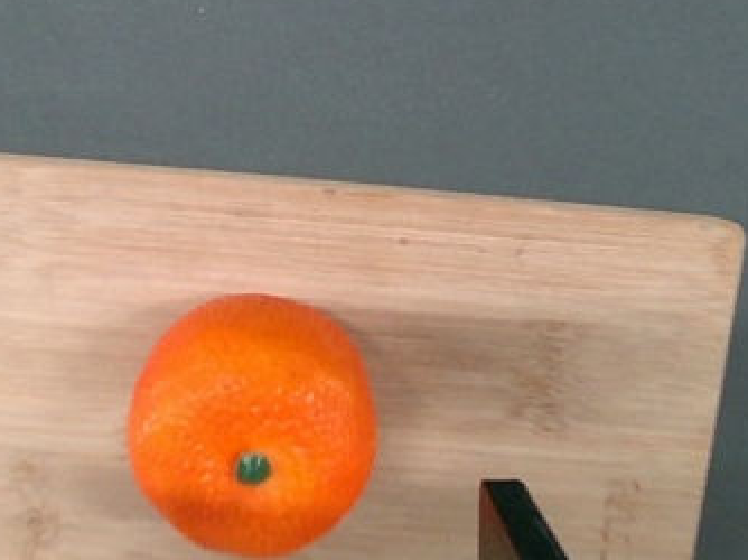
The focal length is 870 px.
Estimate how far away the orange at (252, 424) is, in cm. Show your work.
Physical size ~ 6.4 cm
Edge pixels: (133, 401), (375, 449)
Size in the image = sqrt((375 - 133)**2 + (449 - 401)**2) = 247 px
Distance = focal length * physical size / size in the image = 870 * 6.4 / 247 = 22.5 cm
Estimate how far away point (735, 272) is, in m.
0.265
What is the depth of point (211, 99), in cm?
27.3
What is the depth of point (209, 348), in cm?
22.6
